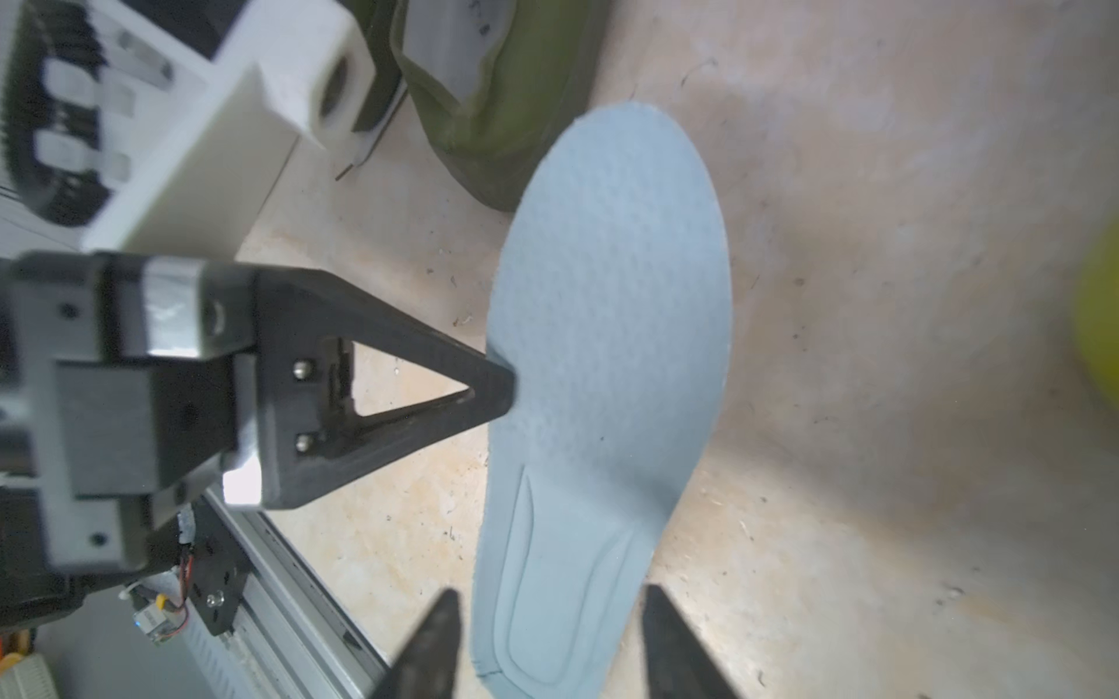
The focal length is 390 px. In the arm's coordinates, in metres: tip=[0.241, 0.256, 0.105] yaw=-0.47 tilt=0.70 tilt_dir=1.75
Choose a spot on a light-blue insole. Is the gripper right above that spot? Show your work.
Light-blue insole: pixel (608, 328)
Going straight down, the gripper lands at: (622, 530)
Offset right in the picture ≈ 0.004 m
Offset up in the picture ≈ 0.064 m
Picture right, in the arm's axes = (cos(yaw), sin(yaw)) = (cos(-0.47), sin(-0.47)) = (0.892, -0.453)
Picture up, in the arm's axes = (-sin(yaw), cos(yaw)) = (0.453, 0.892)
Move = offset right * picture right + offset up * picture up = 0.004 * (0.892, -0.453) + 0.064 * (0.453, 0.892) = (0.033, 0.055) m
New position = tip + move = (0.241, 0.256) + (0.033, 0.055) = (0.274, 0.311) m
Length of the move = sqrt(0.033^2 + 0.055^2) = 0.064 m
Lined up (within 0.02 m)? 0.064 >= 0.02, so no
